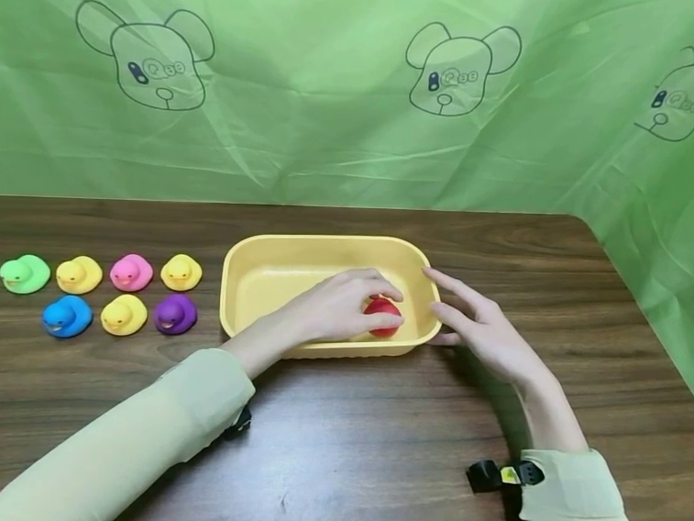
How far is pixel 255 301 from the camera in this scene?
536mm

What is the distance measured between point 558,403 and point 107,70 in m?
0.569

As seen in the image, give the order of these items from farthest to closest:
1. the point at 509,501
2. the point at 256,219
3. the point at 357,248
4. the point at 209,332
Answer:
the point at 256,219 > the point at 357,248 > the point at 209,332 > the point at 509,501

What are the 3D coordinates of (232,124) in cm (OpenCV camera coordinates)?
(-13.4, -17.6, 49.8)

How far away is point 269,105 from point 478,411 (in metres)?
0.446

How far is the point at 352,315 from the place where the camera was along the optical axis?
43.7 cm

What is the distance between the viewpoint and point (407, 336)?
1.694 feet

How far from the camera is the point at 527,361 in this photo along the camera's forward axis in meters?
0.417

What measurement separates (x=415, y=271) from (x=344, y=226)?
0.143m

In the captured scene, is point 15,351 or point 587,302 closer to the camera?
point 15,351

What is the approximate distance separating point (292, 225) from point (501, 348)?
33.8 centimetres

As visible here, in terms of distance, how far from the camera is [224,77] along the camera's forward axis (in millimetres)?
449

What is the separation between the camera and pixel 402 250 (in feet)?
1.788

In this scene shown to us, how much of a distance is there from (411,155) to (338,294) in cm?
25.4

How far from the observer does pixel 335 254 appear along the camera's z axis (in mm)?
559

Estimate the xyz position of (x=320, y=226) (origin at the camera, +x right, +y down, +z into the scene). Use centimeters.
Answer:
(-3.8, -5.5, 61.9)

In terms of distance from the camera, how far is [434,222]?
0.673 m

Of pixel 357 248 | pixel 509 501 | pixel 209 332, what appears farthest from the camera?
pixel 357 248

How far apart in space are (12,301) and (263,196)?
332 mm

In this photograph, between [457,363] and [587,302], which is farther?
[587,302]

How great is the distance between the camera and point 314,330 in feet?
1.338

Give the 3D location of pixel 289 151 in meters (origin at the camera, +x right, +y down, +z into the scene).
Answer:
(-0.072, -0.150, 0.532)
